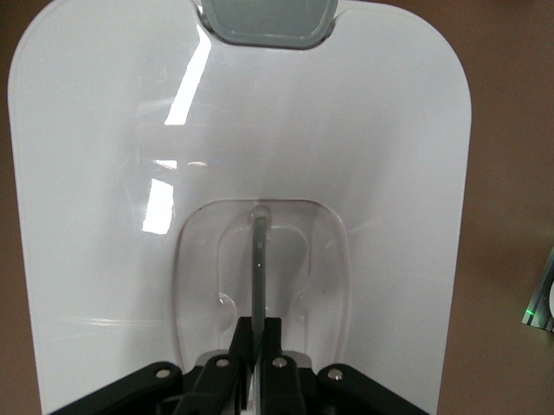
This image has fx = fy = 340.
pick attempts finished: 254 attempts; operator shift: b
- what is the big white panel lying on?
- it's lying on a plain brown surface.
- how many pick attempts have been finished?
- 254 attempts
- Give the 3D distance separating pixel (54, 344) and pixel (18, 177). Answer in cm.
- 9.2 centimeters
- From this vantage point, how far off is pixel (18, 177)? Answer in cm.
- 16.9 centimeters
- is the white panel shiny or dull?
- it's shiny, with bright light reflections on it.
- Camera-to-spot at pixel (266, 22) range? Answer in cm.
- 17.3 centimeters
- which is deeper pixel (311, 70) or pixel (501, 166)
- pixel (501, 166)
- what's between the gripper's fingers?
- the black fingers are closed around a thin, greyish upright part of a clear plastic piece.
